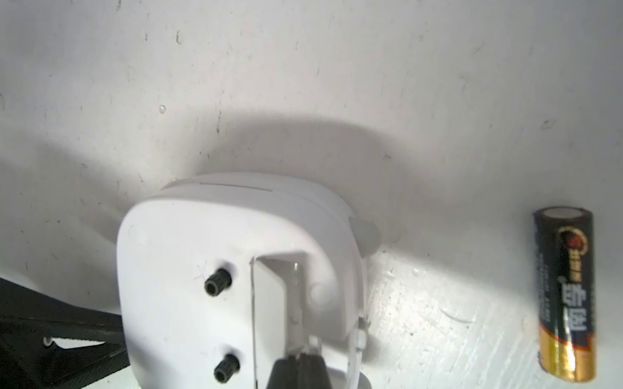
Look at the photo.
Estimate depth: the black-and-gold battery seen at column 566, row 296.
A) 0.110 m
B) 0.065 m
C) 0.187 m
A

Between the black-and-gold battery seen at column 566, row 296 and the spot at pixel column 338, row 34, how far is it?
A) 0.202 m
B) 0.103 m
B

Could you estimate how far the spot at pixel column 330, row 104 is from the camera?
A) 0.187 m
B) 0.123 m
B

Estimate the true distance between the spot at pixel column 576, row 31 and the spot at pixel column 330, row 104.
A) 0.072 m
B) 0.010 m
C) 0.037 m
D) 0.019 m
A

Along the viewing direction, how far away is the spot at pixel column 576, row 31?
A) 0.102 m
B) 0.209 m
A

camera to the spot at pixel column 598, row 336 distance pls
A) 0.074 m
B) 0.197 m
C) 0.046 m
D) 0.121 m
D

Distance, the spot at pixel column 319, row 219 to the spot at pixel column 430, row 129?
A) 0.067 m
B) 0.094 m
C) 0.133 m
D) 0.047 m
D

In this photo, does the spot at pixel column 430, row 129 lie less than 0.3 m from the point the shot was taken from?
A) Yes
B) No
A

